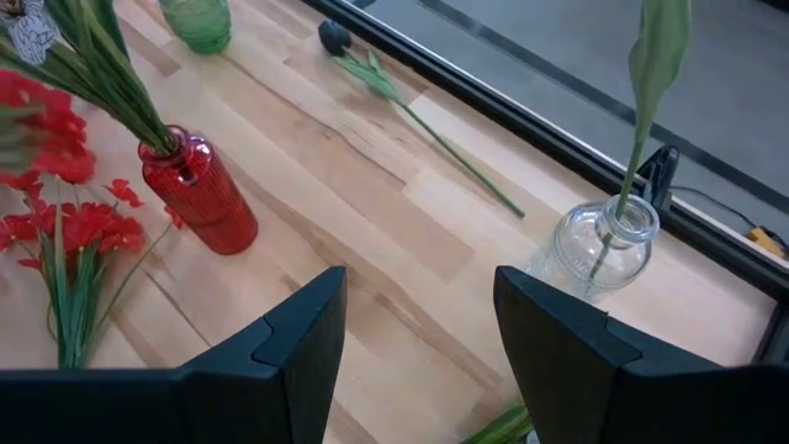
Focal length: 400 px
Relative to where the gripper currently aims, the dark tulip lies 8 cm to the left and 9 cm up.
Measured against the claw, the thin stalk at column 502, row 197 lies right.
Right now, the red vase is 24 cm from the gripper tips.
In the gripper's forward direction, the gap from the tips to the dark tulip measures 42 cm.
To be level with the thin stalk at column 502, row 197, the gripper must still advance 28 cm.
